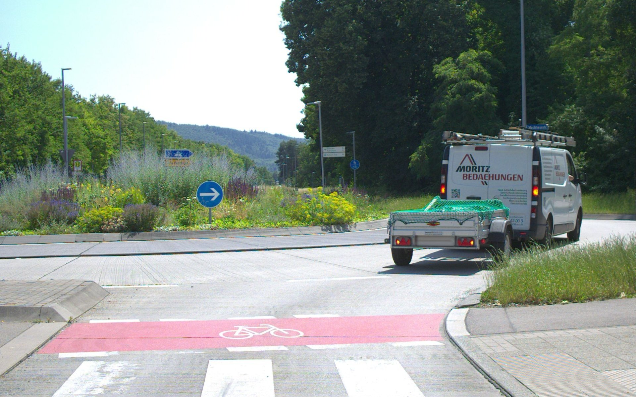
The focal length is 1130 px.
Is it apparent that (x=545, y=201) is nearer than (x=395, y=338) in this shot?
No

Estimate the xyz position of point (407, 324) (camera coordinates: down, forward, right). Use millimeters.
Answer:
(1300, 11430, 924)

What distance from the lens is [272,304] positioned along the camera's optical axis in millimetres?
13207

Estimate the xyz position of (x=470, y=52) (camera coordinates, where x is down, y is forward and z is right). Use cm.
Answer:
(-860, 6893, 937)

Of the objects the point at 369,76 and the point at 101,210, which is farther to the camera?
the point at 369,76

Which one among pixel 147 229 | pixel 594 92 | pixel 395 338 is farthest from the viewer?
pixel 594 92

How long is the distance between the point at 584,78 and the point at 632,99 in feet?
44.0

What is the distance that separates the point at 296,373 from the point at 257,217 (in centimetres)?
1690

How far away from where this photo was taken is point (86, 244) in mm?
22507

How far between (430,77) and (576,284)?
62645 mm

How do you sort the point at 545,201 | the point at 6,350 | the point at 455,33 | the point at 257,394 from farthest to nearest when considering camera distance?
the point at 455,33
the point at 545,201
the point at 6,350
the point at 257,394

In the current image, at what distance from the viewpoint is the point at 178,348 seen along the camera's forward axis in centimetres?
994

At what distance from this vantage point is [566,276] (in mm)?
13007

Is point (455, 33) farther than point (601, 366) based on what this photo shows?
Yes

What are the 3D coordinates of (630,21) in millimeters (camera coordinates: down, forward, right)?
(-7309, 48057, 13323)

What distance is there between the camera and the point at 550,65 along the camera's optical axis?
66.8 metres

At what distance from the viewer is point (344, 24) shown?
6854cm

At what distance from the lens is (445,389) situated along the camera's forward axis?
8.10 m

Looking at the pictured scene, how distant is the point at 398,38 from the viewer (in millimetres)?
76550

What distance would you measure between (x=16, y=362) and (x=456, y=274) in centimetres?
859

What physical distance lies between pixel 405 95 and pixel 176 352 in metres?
63.1

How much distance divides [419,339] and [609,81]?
4751cm

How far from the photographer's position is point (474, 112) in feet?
209
